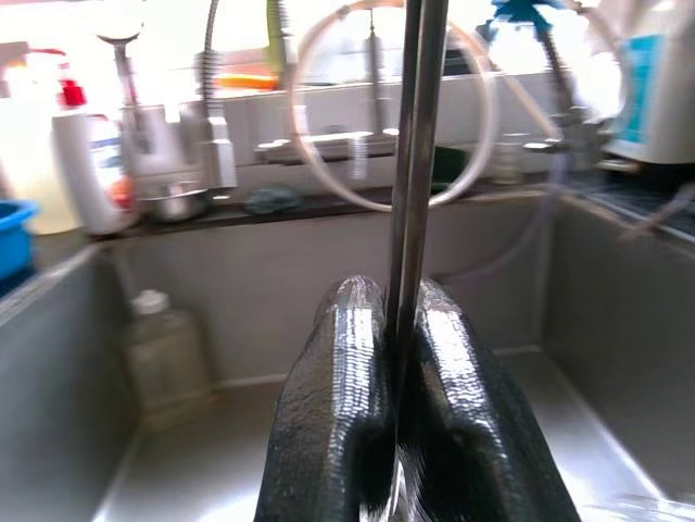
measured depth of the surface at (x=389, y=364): 2.8 in
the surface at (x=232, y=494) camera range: 16.9 in
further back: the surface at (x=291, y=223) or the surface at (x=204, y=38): The surface at (x=291, y=223)
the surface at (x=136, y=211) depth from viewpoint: 19.8 in
